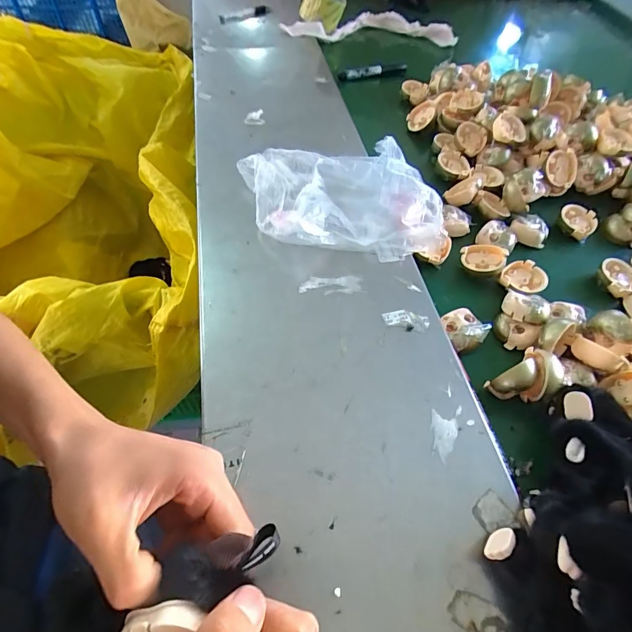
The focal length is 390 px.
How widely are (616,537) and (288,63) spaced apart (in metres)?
0.871

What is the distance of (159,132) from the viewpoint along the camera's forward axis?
2.661 feet

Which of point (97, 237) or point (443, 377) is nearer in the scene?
point (443, 377)

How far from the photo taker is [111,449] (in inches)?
8.52

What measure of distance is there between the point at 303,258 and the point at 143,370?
16.07 inches

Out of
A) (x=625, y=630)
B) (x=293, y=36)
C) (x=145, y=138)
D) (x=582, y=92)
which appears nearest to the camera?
(x=625, y=630)

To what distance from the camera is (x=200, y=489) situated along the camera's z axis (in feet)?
0.682

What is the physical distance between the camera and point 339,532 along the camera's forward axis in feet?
0.933

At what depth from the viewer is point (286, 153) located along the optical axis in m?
0.493

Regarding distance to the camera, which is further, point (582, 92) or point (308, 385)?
point (582, 92)

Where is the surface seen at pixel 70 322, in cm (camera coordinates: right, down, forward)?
(-35.0, 1.0, 55.3)

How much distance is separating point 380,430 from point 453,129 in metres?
0.490

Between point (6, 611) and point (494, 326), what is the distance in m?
0.487

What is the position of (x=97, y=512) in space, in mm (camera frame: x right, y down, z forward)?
(-107, 96, 190)

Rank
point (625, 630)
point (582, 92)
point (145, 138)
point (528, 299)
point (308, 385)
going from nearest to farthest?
point (625, 630), point (308, 385), point (528, 299), point (582, 92), point (145, 138)

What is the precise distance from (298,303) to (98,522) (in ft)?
0.836

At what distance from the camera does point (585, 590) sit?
22.6 cm

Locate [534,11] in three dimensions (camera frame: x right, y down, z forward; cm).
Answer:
(61.8, -86.2, 109.7)

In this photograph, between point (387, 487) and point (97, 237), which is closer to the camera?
point (387, 487)

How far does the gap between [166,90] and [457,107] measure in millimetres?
679

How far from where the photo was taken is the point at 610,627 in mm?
208

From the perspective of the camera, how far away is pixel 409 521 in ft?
0.949

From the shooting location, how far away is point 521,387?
1.160 feet
